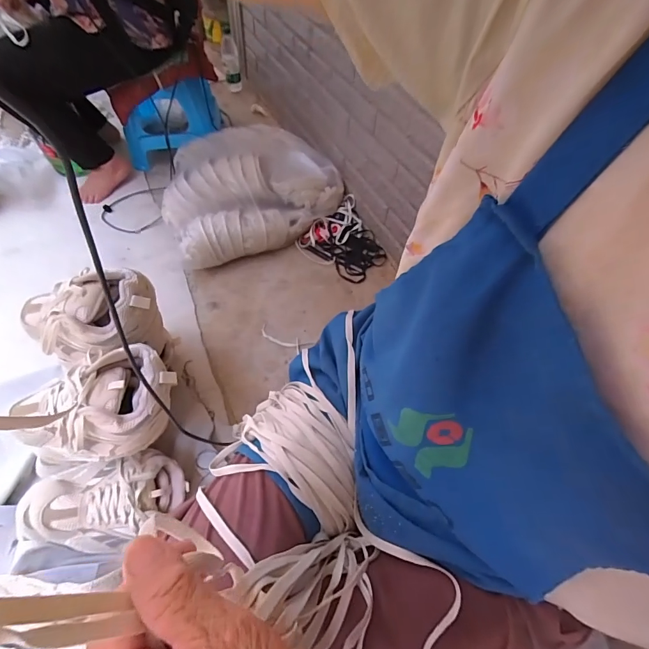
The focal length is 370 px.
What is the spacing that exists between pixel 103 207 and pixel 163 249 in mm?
303

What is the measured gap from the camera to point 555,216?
0.582 feet

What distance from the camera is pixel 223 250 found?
997 mm

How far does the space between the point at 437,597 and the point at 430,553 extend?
3.2cm

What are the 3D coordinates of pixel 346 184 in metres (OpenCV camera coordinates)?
(0.069, -0.446, 1.161)

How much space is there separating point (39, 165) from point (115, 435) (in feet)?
4.219

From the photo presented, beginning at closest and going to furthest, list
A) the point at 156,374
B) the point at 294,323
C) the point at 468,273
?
the point at 468,273 → the point at 156,374 → the point at 294,323

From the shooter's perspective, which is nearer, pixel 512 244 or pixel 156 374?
pixel 512 244

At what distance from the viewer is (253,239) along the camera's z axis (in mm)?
1007

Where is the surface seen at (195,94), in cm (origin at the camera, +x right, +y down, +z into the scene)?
(-43.9, -78.1, 122.5)

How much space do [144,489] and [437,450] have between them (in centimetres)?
54.6

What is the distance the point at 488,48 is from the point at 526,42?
2.2 centimetres

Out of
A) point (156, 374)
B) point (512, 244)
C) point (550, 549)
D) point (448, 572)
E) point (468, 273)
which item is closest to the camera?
point (512, 244)

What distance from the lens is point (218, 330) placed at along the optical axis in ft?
3.124

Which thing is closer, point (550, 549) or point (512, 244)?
point (512, 244)

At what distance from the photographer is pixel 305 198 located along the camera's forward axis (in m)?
1.143

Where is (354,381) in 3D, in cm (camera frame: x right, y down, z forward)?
(3.2, 6.1, 40.9)

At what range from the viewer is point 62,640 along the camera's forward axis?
123 mm

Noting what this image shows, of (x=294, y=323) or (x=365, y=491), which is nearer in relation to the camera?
(x=365, y=491)

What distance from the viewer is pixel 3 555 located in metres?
0.665

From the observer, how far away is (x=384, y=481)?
14.06 inches

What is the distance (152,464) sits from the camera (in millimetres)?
654

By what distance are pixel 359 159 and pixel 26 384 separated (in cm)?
98.8
